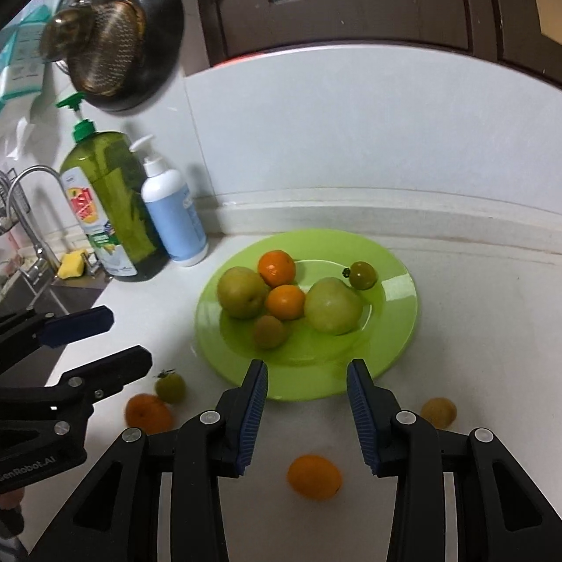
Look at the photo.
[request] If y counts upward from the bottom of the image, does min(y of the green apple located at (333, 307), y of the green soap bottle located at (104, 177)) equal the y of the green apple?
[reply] yes
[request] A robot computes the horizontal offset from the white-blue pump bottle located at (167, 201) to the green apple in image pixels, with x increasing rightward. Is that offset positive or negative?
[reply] positive
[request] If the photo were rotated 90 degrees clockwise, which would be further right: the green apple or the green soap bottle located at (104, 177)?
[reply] the green soap bottle
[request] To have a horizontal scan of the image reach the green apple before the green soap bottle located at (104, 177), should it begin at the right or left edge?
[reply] right
